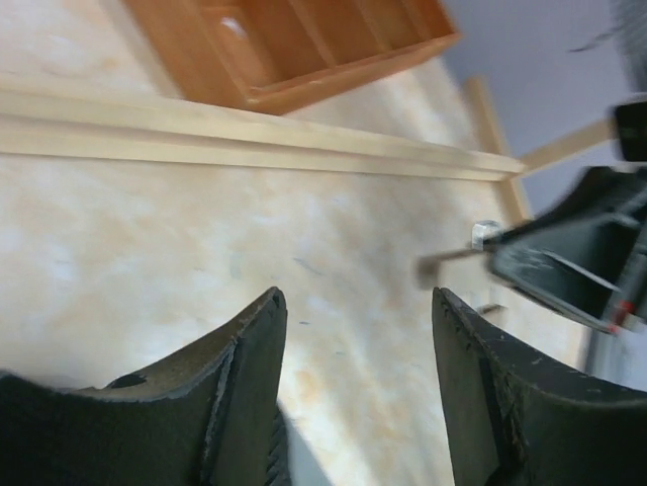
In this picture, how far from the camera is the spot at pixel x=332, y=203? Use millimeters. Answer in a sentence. The z-distance from the camera to the spot at pixel x=332, y=203 is 333 mm.
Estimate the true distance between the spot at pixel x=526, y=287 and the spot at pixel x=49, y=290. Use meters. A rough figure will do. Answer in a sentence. A straight line from the spot at pixel x=526, y=287 to the spot at pixel x=49, y=290 would be 0.23 m long.
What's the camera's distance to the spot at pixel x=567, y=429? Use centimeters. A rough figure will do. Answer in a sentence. The spot at pixel x=567, y=429 has a depth from the camera of 5 cm.
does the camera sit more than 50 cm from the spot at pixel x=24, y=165 No
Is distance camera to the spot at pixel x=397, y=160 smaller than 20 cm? No
